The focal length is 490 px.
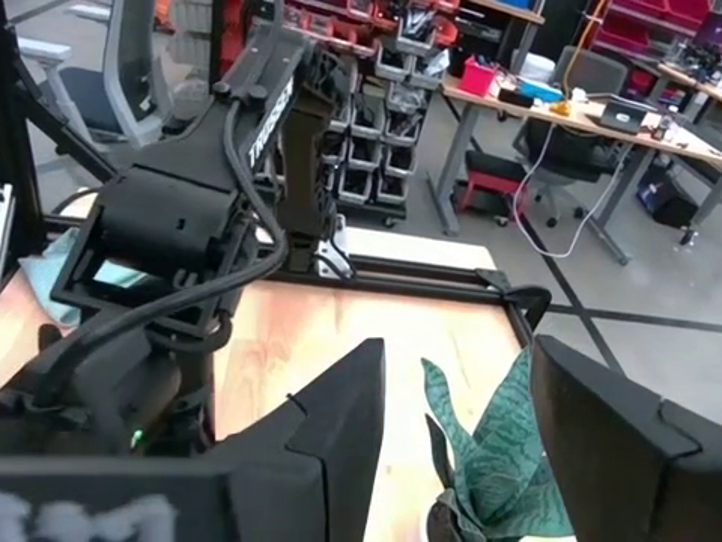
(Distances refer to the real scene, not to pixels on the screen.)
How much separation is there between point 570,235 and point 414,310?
8.795ft

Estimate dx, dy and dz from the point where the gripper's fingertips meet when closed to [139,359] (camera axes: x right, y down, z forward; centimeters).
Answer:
(-12.6, 2.2, 13.2)

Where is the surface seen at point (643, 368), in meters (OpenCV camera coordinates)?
(1.343, 0.462, 2.173)

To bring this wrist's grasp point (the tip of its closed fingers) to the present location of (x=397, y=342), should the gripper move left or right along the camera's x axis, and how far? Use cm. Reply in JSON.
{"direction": "right", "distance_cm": 3.5}

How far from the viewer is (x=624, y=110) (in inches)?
96.54

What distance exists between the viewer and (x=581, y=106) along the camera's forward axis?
2625mm

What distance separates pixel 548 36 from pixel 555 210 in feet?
8.14

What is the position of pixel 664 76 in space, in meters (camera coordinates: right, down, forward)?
(2.277, -1.467, 3.414)

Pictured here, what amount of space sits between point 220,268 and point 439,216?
2.67m

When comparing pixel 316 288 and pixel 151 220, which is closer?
pixel 151 220

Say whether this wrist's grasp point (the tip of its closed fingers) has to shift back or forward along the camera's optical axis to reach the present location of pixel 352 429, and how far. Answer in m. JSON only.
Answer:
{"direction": "back", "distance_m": 0.035}

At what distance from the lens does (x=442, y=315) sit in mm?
795

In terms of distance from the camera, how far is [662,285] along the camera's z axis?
285.1cm

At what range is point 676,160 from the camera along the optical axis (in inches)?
146.06

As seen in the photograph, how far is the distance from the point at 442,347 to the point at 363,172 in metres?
1.97

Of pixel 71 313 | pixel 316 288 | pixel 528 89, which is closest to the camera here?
pixel 71 313

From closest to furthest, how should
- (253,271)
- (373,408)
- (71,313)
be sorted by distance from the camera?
(373,408) → (253,271) → (71,313)

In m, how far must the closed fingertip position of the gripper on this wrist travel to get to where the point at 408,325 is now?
0.66

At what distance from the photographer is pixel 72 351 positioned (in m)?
0.20

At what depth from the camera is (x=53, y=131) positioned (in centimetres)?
61.0

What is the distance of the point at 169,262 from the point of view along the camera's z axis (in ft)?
0.86

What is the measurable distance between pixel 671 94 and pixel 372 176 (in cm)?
266.2

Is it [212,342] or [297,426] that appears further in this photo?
[212,342]

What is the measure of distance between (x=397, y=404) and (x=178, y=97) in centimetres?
246.8

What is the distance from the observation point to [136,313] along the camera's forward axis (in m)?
0.22

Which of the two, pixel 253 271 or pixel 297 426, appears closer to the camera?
pixel 297 426

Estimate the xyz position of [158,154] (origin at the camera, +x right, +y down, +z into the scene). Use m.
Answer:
(-0.111, -0.064, 0.280)
